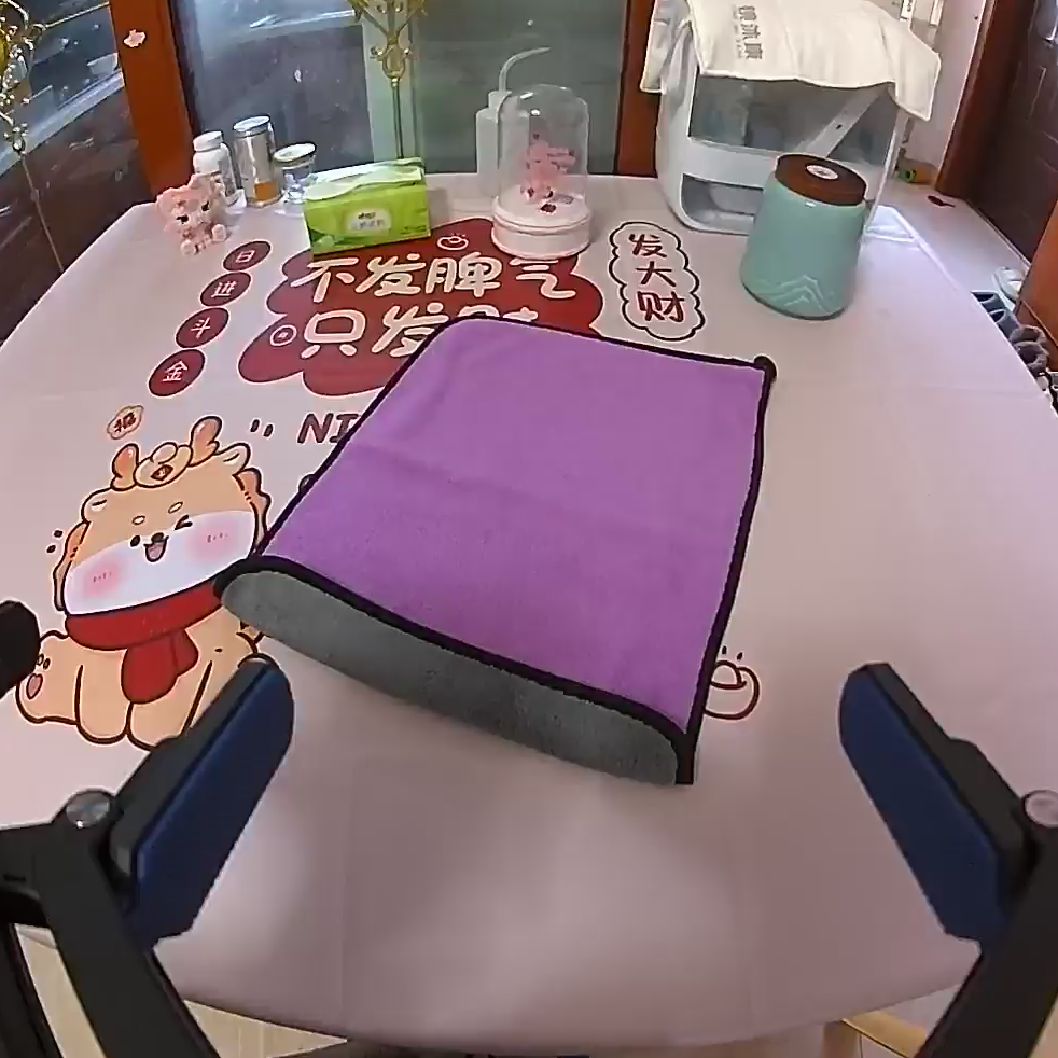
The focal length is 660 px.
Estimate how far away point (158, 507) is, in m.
0.42
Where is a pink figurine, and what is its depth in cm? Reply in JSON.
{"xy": [183, 208], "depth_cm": 62.2}
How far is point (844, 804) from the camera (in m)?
0.31
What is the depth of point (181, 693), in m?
0.33
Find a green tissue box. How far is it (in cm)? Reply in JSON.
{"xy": [375, 203], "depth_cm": 62.1}
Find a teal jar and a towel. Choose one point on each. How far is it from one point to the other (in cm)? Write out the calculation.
Teal jar: pixel (799, 261), depth ≈ 55.5 cm
Towel: pixel (518, 548), depth ≈ 41.0 cm
Difference across the image ≈ 34.3 cm
Depth difference = 55.5 − 41.0 = 14.5 cm
Distance = √(difference across the image² + depth difference²) = √(34.3² + 14.5²) = 37.2 cm
